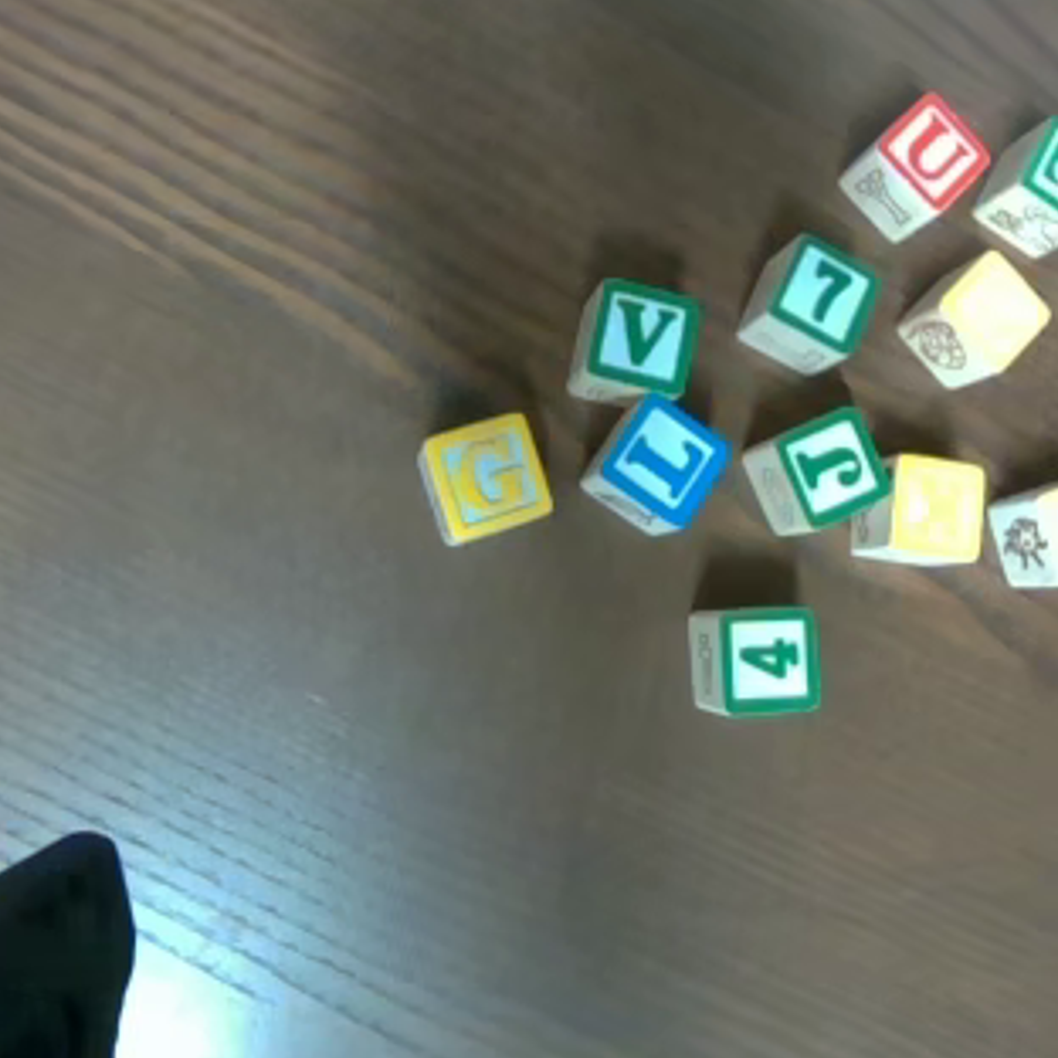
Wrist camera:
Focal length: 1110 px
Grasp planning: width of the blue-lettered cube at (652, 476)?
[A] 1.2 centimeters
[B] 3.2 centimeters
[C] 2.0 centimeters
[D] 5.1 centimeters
B
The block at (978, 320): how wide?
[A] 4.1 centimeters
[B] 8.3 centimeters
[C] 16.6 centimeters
A
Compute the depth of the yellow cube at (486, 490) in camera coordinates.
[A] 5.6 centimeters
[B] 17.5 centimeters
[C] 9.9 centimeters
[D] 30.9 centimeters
D
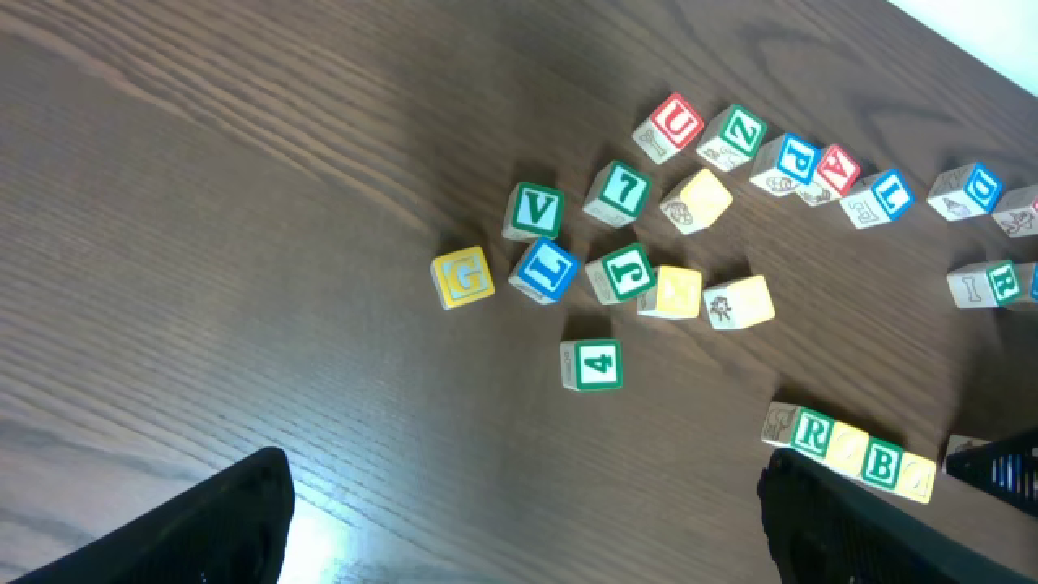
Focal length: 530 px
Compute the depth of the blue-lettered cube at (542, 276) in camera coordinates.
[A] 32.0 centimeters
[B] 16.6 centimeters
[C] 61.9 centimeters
A
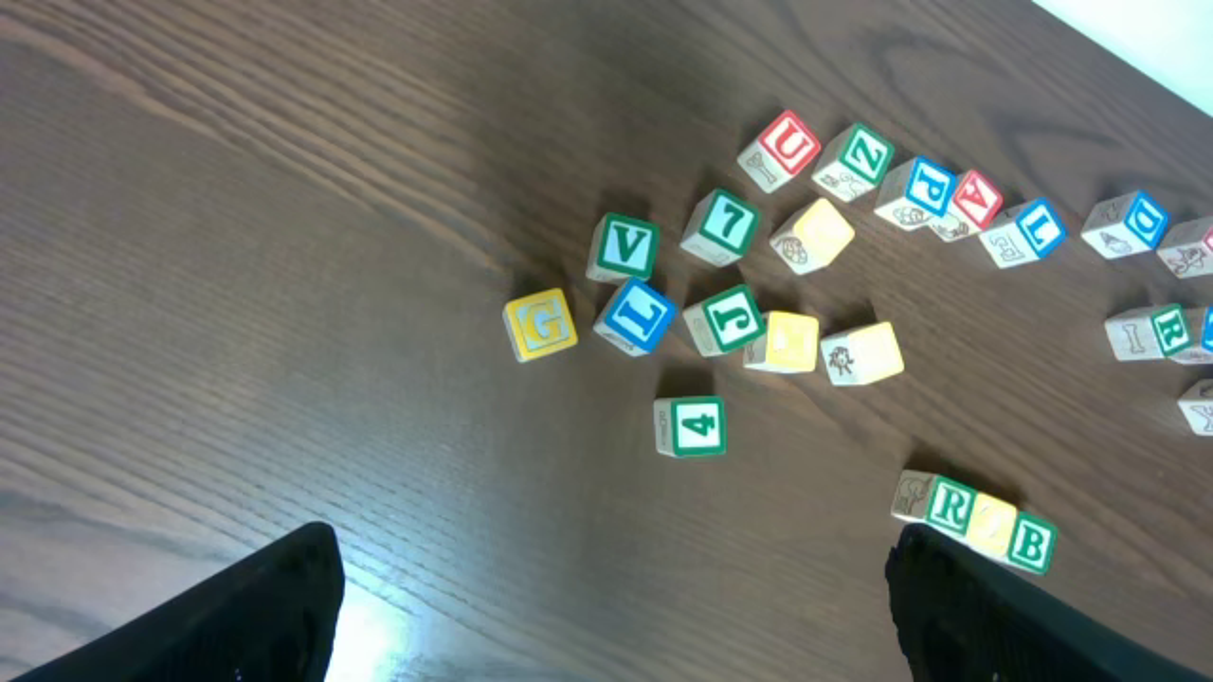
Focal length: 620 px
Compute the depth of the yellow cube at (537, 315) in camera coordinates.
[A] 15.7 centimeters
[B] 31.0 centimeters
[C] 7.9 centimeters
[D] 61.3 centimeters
B
